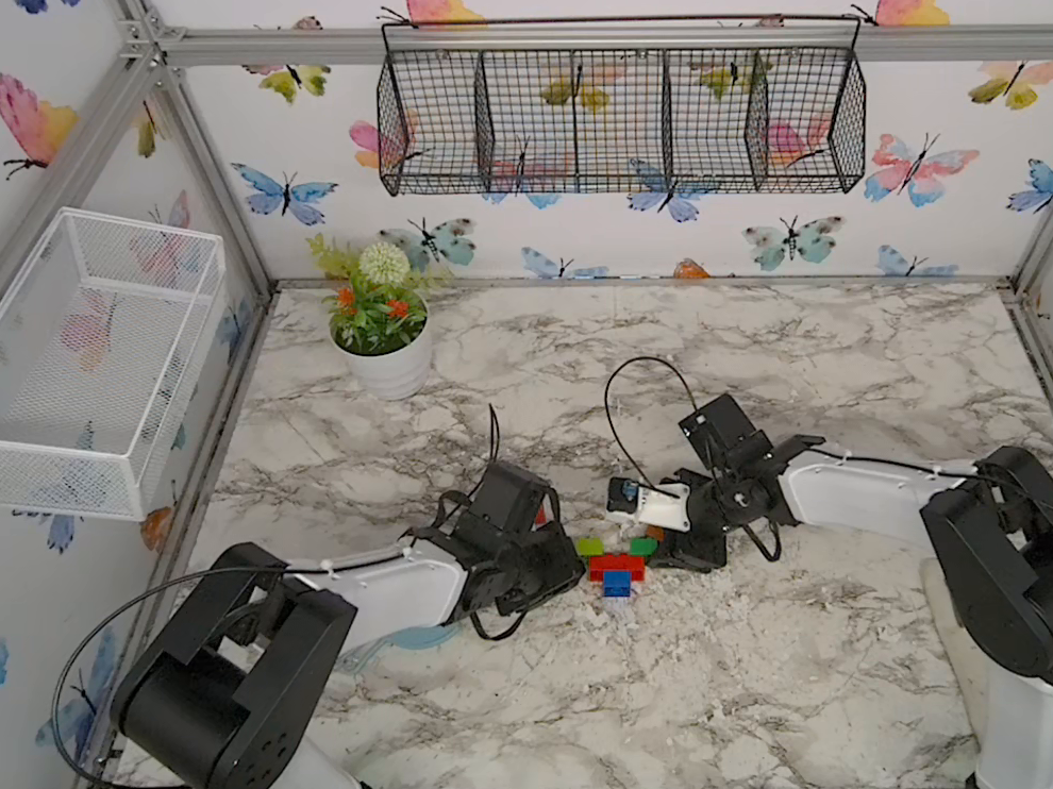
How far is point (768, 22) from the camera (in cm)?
95.8
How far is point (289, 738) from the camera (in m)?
0.475
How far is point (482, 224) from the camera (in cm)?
120.1
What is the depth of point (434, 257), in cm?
124.2
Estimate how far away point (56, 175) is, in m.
0.788
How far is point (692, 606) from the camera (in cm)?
91.4
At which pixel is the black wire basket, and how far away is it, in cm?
(633, 102), 99.0 cm
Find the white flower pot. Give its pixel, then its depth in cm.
(390, 373), 104.6 cm
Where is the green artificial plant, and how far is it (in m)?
(378, 304), 0.988 m
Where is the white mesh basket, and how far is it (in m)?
(87, 367), 0.884 m
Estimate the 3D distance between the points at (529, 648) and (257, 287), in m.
0.723
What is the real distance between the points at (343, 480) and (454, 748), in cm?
36.4
